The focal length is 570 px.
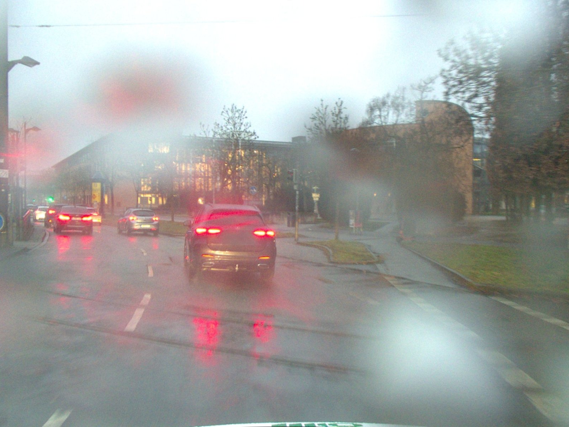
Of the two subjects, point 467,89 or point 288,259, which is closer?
point 288,259

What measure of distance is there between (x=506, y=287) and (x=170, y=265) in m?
6.73

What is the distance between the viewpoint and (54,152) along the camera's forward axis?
1902 cm

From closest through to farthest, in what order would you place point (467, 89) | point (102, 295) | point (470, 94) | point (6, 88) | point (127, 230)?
1. point (102, 295)
2. point (467, 89)
3. point (470, 94)
4. point (6, 88)
5. point (127, 230)

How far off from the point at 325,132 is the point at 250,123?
12.8m

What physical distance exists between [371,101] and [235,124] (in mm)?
9107

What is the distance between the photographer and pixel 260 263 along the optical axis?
455 inches

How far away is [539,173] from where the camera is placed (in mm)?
22417

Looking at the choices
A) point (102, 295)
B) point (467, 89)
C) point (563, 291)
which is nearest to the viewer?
point (102, 295)

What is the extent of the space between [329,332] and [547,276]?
718 centimetres

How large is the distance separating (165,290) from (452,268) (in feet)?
25.4

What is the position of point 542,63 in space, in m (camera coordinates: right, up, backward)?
(5.60, 3.10, -12.43)

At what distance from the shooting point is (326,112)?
2537 cm

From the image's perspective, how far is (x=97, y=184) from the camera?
64233mm

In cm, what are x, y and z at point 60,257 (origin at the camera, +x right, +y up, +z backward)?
(-737, -137, -1896)

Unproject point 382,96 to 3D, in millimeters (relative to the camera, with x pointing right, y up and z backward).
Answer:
(6521, 7354, -38021)

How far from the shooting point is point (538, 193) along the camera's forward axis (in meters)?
22.9

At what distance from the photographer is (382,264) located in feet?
54.4

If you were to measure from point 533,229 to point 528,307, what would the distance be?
69.1 feet

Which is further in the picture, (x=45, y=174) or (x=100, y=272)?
(x=45, y=174)

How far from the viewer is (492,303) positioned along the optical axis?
9.66 metres

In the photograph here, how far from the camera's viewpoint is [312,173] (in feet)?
157

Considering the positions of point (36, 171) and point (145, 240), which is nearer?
point (36, 171)
